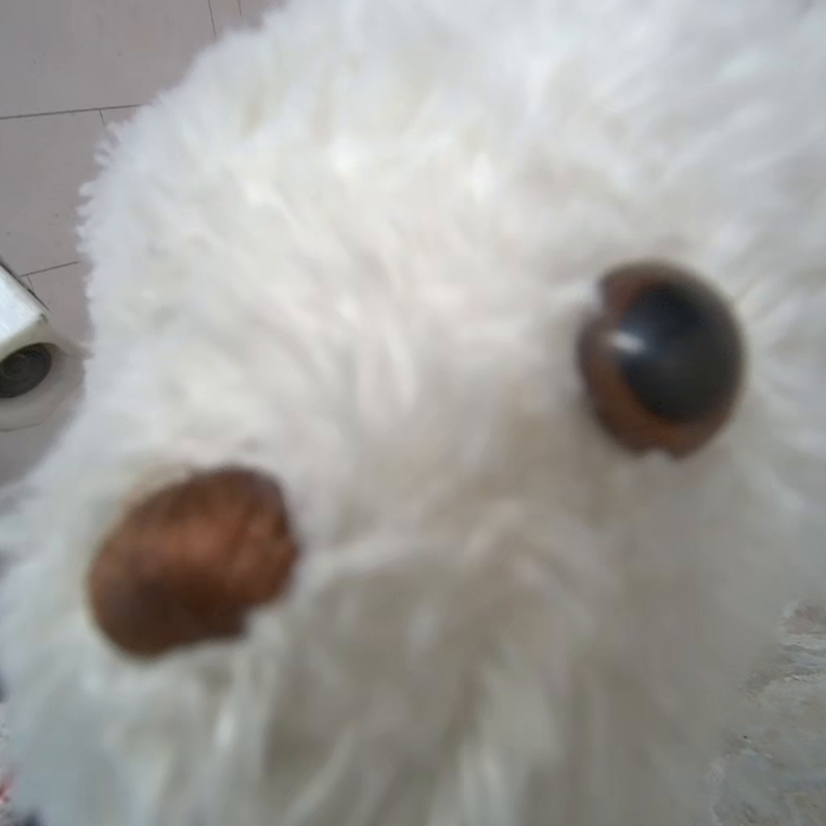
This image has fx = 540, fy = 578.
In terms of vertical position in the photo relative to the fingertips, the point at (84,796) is further down.
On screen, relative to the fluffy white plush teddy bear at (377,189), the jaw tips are lower.
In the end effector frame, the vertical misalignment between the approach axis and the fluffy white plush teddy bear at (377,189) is 0.084 meters up.
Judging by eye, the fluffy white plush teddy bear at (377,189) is 0.056 meters from the camera.
